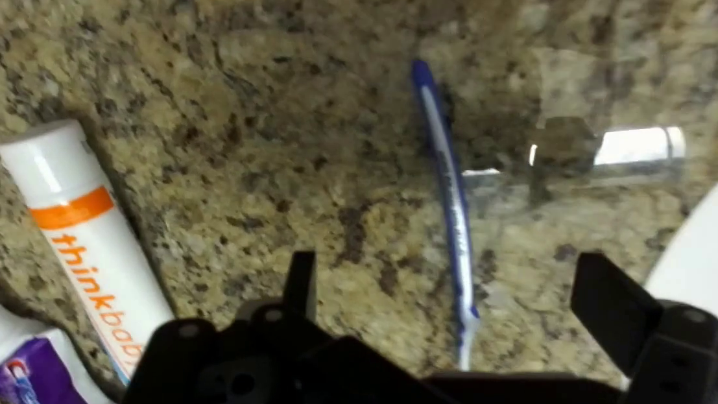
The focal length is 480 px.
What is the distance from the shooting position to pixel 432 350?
237mm

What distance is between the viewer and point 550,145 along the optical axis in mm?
191

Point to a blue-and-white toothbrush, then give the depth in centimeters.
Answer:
(455, 207), 19.7 centimeters

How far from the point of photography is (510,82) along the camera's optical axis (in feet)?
0.61

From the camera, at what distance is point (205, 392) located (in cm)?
10.2

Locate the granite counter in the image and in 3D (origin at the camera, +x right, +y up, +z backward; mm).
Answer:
(236, 172), at (-57, 14, -221)

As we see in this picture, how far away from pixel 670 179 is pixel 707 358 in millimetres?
117

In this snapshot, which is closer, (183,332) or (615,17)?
(183,332)

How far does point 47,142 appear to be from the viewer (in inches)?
8.09

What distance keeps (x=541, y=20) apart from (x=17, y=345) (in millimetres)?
310

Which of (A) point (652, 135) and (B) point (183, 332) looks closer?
(B) point (183, 332)

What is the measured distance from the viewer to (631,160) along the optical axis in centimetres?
18.7

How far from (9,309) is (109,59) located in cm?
17.7

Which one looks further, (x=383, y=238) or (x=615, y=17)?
(x=383, y=238)

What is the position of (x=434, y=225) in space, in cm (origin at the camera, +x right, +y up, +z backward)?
(3.4, -1.1, -21.2)

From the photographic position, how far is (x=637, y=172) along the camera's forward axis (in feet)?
0.62

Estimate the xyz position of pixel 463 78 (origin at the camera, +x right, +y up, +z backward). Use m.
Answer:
(0.041, 0.049, -0.188)

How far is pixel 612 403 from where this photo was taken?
86 mm

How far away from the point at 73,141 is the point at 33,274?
10.7cm
